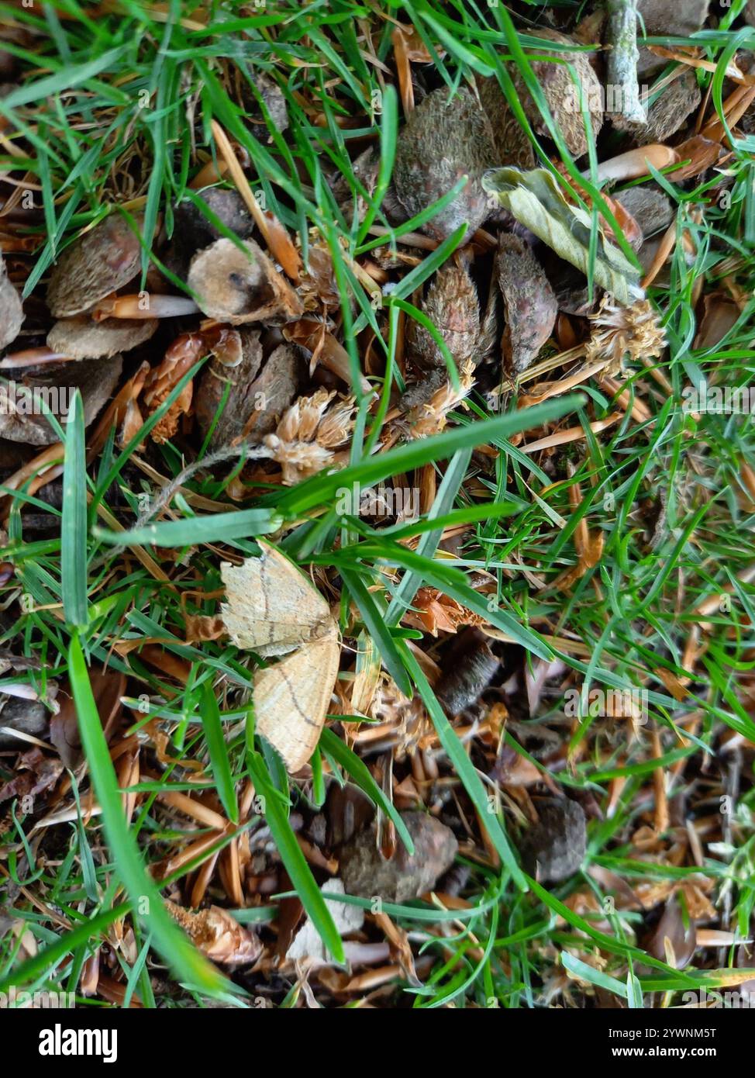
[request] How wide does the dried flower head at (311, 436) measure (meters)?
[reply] 0.013 m
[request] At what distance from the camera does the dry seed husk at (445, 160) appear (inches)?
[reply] 4.4 in
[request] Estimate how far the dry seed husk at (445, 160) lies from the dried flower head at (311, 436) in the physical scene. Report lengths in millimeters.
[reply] 40 mm
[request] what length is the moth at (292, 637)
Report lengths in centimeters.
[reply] 2.9 cm
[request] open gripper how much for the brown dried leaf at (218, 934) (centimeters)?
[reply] 0.7 cm
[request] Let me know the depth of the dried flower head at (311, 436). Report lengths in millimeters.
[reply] 112 mm
